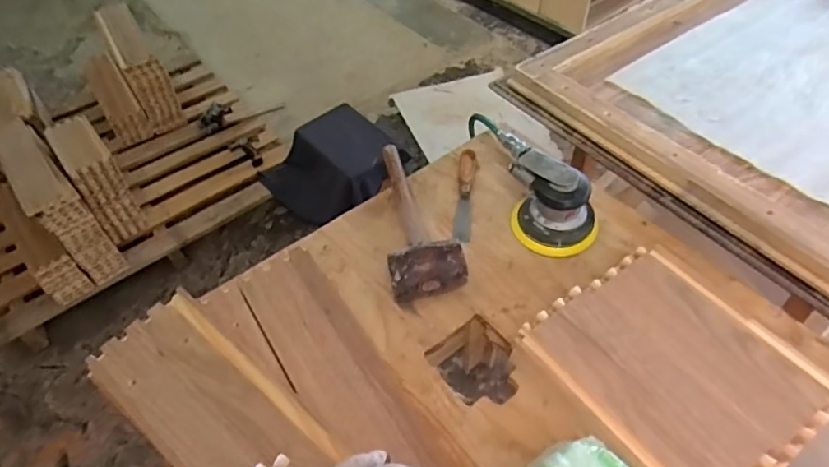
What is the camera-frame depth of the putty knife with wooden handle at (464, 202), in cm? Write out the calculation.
Opposite edges: (469, 149), (461, 243)
Real span parallel to the image plane ≈ 13.9 cm
Apparent span = sqrt((469 - 461)^2 + (243 - 149)^2) = 94 px
Focal length ≈ 550 px
Depth = focal length * real span / apparent span = 550 * 13.9 / 94 = 81.3 cm
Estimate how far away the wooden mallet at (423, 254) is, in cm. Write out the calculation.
Opposite edges: (395, 146), (395, 300)
Real span parallel to the image plane ≈ 21.1 cm
Apparent span = 300 - 146 = 154 px
Depth = focal length * real span / apparent span = 550 * 21.1 / 154 = 75.4 cm
